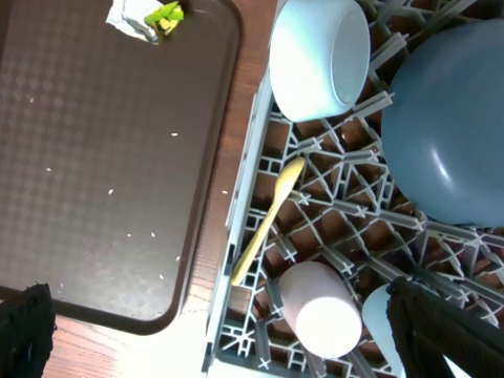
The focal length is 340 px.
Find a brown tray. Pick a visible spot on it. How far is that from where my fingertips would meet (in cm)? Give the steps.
Where the fingertips would meet: at (213, 312), depth: about 9.5 cm
Brown tray: at (102, 108), depth: about 41.3 cm
Ahead = object depth - fingertip depth = 41.3 - 9.5 = 31.8 cm
Right of the fingertips: about -13.5 cm
Down from the fingertips: about -13.0 cm
Total distance = sqrt(ahead^2 + right^2 + down^2) = sqrt(31.8^2 + (-13.5)^2 + (-13.0)^2) = 36.9 cm
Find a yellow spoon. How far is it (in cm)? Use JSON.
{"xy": [288, 176], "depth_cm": 36.3}
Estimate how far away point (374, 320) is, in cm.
34.1
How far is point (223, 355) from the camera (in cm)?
39.7
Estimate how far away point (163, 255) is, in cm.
41.4
